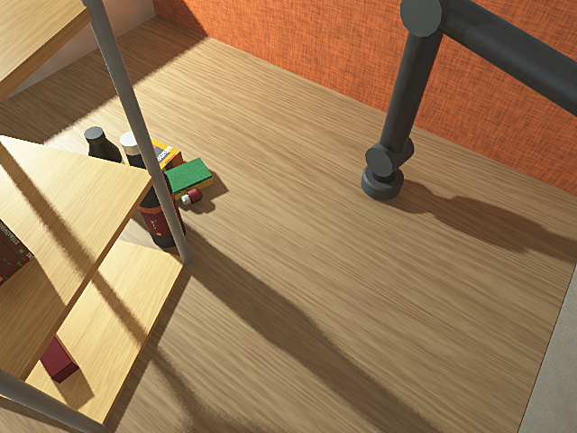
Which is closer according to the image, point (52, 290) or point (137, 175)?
point (52, 290)

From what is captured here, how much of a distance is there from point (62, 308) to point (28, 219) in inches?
5.28

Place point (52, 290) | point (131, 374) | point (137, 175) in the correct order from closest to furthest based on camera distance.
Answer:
1. point (52, 290)
2. point (137, 175)
3. point (131, 374)

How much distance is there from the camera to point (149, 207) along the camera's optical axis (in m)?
0.638

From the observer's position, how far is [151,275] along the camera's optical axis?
0.687m

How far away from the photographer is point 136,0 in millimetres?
1145

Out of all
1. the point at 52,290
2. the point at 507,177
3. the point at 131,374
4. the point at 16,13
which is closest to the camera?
the point at 16,13

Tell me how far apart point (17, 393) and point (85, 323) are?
0.273 meters

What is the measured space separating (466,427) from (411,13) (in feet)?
1.811

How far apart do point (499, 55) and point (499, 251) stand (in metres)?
0.373

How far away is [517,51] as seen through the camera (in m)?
0.475

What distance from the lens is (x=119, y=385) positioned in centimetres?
58.4

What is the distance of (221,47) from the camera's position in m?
1.108

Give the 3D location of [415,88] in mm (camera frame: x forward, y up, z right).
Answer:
(610, 187, 186)

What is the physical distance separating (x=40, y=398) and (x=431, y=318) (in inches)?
20.98

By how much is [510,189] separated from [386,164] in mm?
287

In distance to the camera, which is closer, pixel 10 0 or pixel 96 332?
pixel 10 0

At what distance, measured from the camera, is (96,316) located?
64.5 cm

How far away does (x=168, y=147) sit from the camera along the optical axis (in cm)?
84.5

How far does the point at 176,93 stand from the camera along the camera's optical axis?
991mm

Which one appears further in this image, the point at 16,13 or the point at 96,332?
the point at 96,332

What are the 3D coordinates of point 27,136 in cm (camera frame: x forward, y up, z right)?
(89.9, 17.3, -56.5)

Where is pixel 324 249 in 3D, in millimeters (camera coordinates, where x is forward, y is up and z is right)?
(734, -58, 63)
